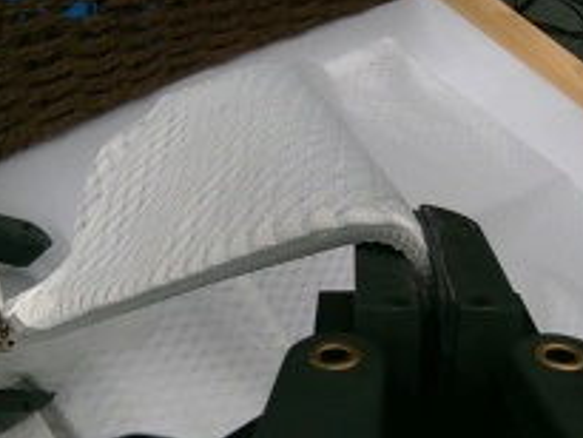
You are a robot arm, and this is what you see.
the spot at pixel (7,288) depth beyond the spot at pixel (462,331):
0.195 meters
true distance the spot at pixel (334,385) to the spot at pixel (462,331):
0.019 meters
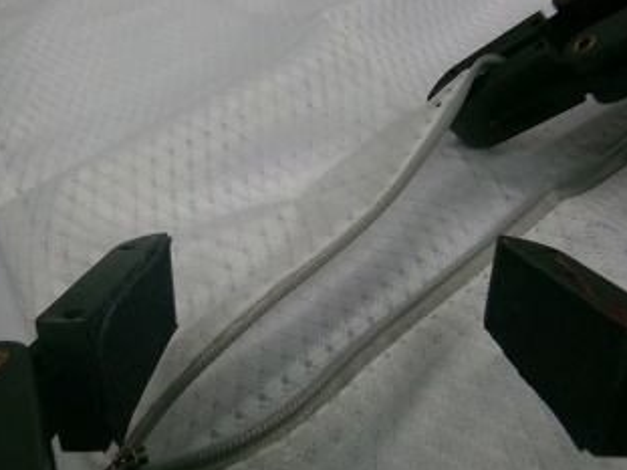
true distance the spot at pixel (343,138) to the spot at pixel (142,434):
0.116 meters
